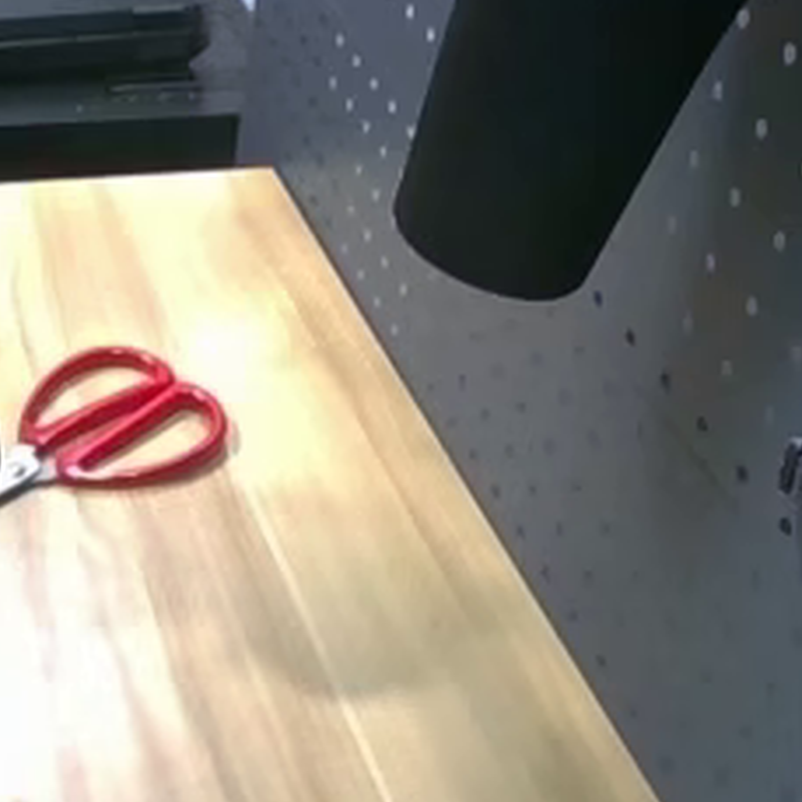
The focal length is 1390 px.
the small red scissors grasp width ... 9.4 centimeters.
